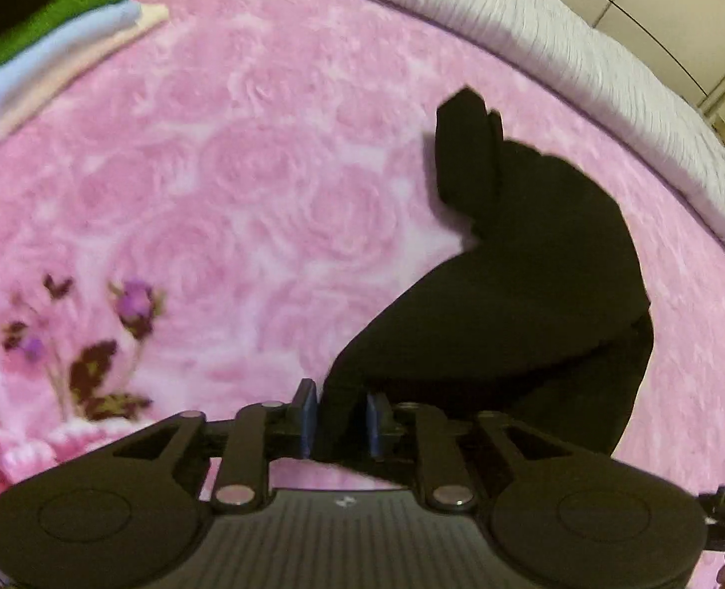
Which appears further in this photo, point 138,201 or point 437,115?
point 437,115

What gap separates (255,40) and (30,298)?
1.470ft

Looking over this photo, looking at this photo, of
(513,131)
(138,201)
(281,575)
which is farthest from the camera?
(513,131)

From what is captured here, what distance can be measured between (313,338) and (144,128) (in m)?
0.293

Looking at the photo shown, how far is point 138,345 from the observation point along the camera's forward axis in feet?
0.764

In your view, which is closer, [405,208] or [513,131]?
[405,208]

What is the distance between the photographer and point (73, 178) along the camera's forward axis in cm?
27.4

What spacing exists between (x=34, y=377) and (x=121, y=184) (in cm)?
19.3

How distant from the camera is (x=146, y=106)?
33.6 cm

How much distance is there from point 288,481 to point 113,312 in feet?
0.583

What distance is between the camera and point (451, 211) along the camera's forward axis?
1.201ft

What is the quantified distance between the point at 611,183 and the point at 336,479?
617 mm

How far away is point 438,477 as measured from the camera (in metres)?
0.068

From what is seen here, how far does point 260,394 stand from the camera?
243mm

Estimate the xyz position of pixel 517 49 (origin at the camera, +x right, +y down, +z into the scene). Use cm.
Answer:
(31.1, -48.4, 57.4)

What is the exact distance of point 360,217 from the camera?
13.10 inches

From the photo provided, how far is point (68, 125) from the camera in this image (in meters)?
0.296

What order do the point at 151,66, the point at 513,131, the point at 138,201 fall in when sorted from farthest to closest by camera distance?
the point at 513,131 → the point at 151,66 → the point at 138,201

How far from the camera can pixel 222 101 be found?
36.4 centimetres

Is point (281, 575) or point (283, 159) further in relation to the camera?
point (283, 159)

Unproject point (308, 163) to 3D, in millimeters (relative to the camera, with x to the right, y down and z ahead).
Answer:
(-52, -129, 350)

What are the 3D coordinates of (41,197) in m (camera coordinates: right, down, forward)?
(-0.311, -0.098, 0.254)

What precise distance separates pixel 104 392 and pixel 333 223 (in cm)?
23.2
